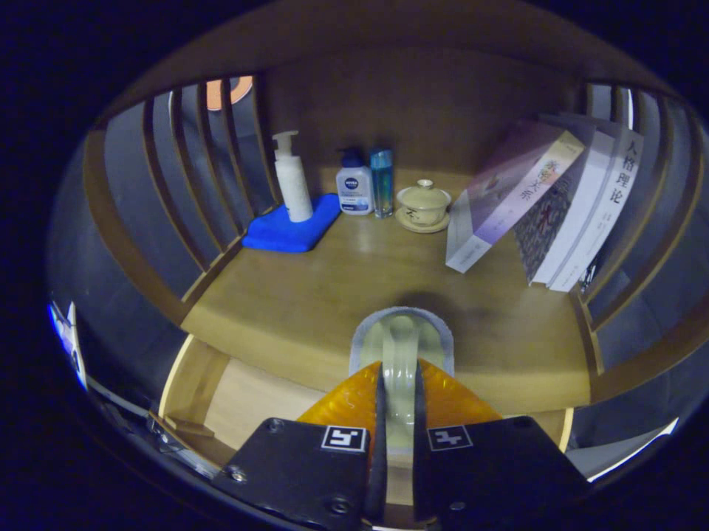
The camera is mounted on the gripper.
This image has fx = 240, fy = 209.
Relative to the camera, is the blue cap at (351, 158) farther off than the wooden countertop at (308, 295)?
Yes.
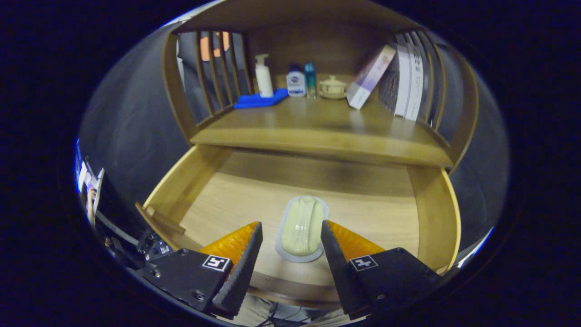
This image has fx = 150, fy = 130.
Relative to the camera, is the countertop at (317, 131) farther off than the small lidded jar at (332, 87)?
No.
